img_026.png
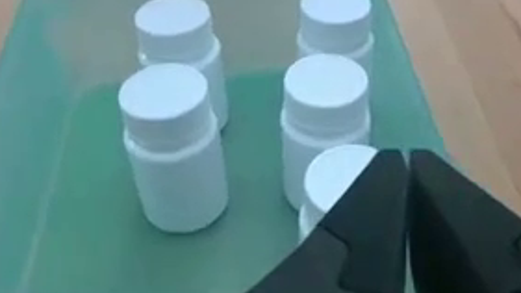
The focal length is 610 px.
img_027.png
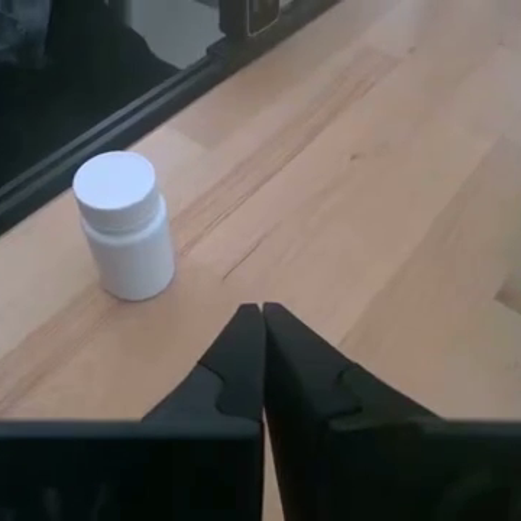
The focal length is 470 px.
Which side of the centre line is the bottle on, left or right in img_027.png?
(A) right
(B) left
B
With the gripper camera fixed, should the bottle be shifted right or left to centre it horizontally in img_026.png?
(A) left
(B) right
B
